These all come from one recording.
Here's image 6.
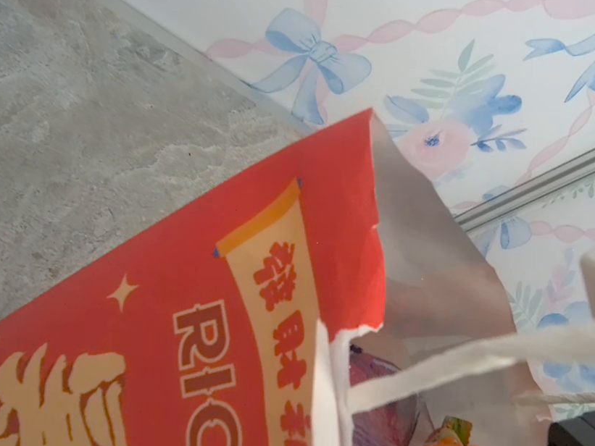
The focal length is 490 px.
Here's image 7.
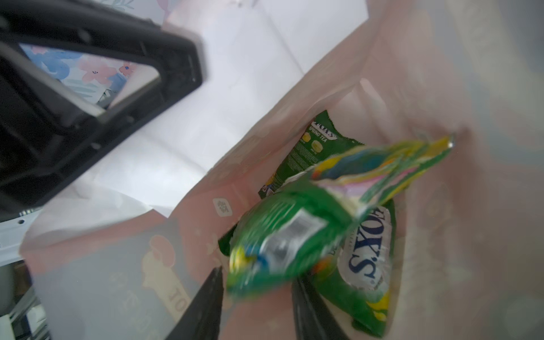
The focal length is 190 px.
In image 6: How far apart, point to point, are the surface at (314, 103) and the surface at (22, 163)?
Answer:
That's roughly 389 mm.
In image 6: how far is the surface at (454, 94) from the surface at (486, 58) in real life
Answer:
My estimate is 65 mm.
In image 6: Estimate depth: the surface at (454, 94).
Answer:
Roughly 678 mm from the viewpoint.
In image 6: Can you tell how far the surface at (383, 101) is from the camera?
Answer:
Around 678 mm.
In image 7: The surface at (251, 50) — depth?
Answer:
The depth is 74 mm.
